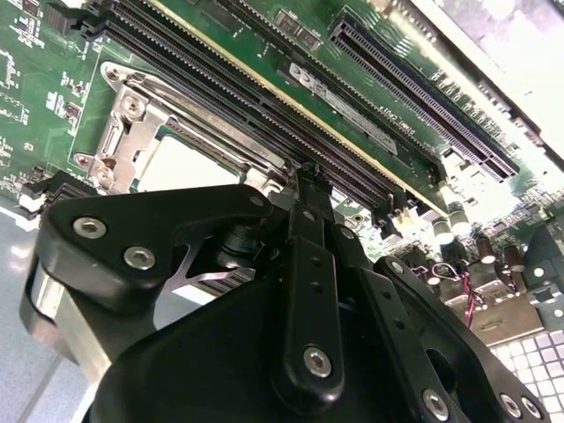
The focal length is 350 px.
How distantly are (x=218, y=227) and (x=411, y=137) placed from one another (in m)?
0.09

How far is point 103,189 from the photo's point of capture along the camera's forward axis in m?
0.17

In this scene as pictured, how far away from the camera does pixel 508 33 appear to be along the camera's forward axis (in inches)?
1.94

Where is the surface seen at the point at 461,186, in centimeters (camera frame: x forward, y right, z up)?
(15.3, 7.9, 1.0)

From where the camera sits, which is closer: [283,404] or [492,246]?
[283,404]

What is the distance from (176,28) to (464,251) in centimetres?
16.2

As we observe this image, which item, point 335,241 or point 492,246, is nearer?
point 335,241

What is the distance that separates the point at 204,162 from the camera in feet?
0.50

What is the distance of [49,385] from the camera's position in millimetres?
169

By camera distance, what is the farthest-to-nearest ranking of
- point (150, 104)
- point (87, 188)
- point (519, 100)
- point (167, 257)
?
1. point (87, 188)
2. point (150, 104)
3. point (167, 257)
4. point (519, 100)

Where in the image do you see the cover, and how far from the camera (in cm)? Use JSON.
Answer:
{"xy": [119, 132], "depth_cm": 15.1}

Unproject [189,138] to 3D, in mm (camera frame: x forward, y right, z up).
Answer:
(151, -40, 31)

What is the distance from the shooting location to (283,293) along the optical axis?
3.20 inches

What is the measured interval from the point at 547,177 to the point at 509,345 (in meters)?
0.08

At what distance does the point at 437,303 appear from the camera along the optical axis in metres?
0.11

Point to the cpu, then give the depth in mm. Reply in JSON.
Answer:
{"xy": [189, 162], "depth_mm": 155}

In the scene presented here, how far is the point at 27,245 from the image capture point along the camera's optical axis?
0.647ft

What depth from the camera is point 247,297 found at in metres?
0.08
